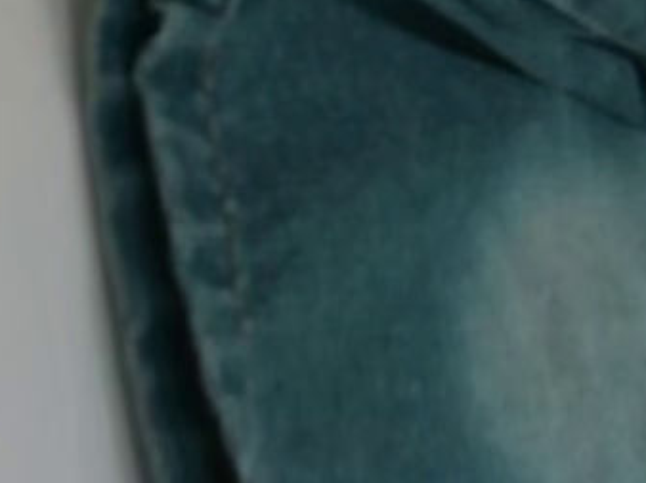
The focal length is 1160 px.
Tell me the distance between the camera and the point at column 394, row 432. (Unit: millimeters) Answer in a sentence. The point at column 394, row 432 appears at a camera distance of 208 mm.
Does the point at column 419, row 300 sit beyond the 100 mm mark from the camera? yep
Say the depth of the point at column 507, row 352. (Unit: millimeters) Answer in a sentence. Seen from the camera, the point at column 507, row 352 lies at a depth of 240 mm.
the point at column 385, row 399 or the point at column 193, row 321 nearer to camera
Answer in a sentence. Between the point at column 385, row 399 and the point at column 193, row 321, the lens is nearest to the point at column 193, row 321.
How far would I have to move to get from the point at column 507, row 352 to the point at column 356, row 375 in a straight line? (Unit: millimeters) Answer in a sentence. Measured in 3D, the distance from the point at column 507, row 352 to the point at column 356, row 375 is 49 mm.
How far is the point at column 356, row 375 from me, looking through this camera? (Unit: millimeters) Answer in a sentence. The point at column 356, row 375 is at a depth of 203 mm.
